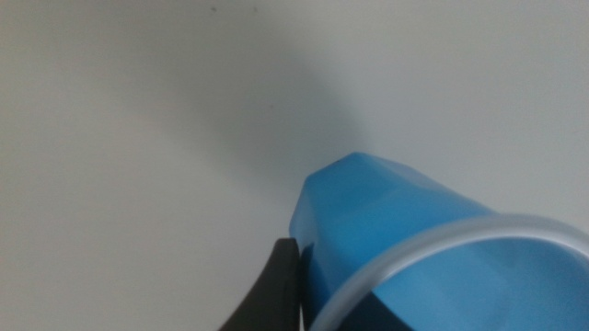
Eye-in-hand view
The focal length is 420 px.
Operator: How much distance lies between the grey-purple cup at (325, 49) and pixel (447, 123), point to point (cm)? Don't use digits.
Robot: No grey-purple cup visible
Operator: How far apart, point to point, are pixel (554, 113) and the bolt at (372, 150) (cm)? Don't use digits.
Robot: Can't see any bolt
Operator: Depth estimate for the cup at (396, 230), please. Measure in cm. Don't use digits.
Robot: Seventeen centimetres
